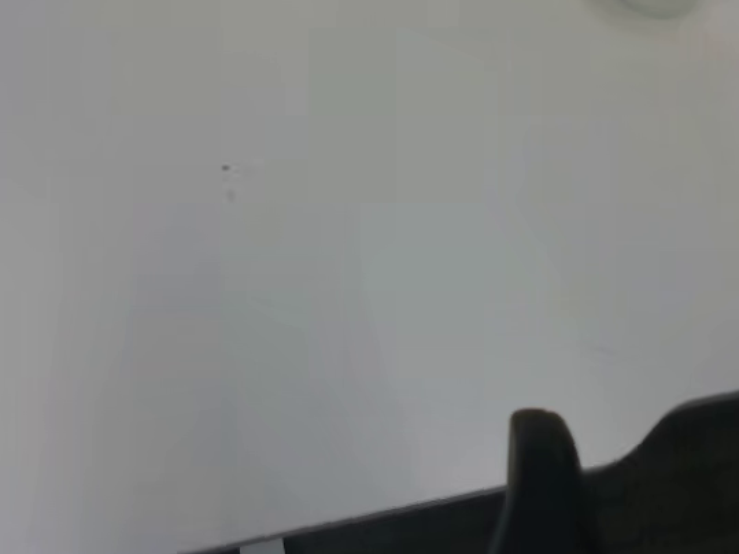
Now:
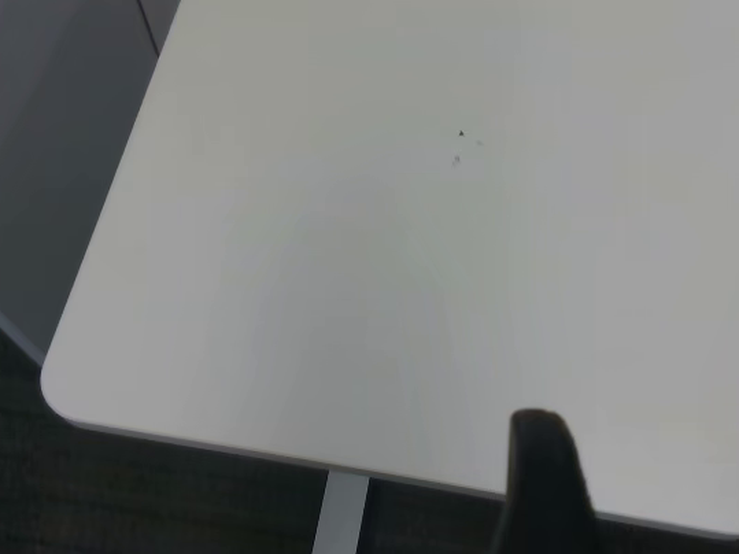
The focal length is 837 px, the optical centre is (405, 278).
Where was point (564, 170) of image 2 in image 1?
[333, 173]
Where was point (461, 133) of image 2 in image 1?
[224, 167]
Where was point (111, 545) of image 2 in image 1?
out of view
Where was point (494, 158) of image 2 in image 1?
[261, 184]
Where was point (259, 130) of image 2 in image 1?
[5, 236]
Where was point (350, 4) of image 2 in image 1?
[57, 72]
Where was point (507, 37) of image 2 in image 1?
[233, 58]
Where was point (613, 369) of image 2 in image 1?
[443, 350]
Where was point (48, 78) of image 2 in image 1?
out of view
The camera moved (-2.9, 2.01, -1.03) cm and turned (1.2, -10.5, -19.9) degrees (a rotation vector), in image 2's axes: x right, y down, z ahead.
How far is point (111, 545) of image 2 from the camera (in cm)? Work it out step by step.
Same point in image 1: out of view, so can't triangulate
Estimated depth ≈ 124.2 cm
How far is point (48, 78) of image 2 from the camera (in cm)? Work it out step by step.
Same point in image 1: out of view, so can't triangulate
Estimated depth ≈ 89.6 cm
